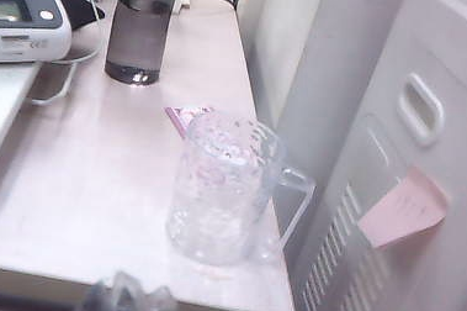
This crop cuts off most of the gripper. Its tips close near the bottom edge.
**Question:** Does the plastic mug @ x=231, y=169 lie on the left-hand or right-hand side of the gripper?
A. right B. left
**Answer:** A. right

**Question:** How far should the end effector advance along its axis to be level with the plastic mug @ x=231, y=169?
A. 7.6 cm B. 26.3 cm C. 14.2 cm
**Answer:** B. 26.3 cm

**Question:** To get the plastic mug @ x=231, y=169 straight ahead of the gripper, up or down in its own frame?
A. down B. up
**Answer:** A. down

